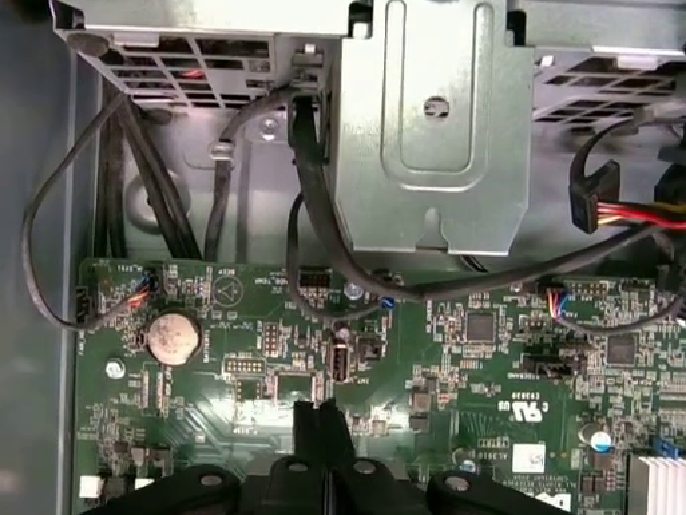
Q1. Looking from the bottom of the picture upward, is the drive cage seen earlier than the coin battery at x=171, y=336?
A: yes B: no
A1. B

Q2. Suppose you stand behind the camera facing the same way. Which shoulder, right or left, is the coin battery at x=171, y=336 farther from?
A: right B: left
A2. A

Q3. If this photo were flipped left-to-right, would the coin battery at x=171, y=336 appear to the right or left of the drive cage?
A: left B: right
A3. B

Q4. If the photo is cropped starting at the upper edge, would the coin battery at x=171, y=336 be removed before the drive cage?
A: no B: yes
A4. A

